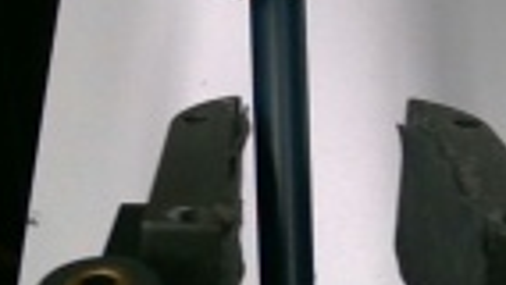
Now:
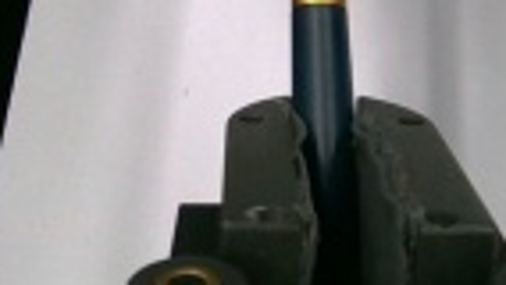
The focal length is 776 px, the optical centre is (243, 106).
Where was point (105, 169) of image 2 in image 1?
[132, 157]
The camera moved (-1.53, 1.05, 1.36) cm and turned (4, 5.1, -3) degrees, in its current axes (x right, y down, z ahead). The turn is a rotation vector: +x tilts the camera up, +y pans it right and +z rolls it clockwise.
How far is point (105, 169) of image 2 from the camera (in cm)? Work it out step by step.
Same point in image 1: (132, 157)
Lens distortion: small
Without the rotation = (132, 157) rotated by (-4, -5.1, 3) degrees = (55, 205)
Disparity in x = 55 − 105 = -50 px
Pixels from centre = 55 − 243 = -188 px
Depth = (focal length × move right − pixels from centre × move ahead) / disparity = (776 × (-1.53) − (-188) × 1.36) / (-50) = (-1187.28 − (-255.68)) / (-50) = -931.6 / (-50) = 18.6 cm
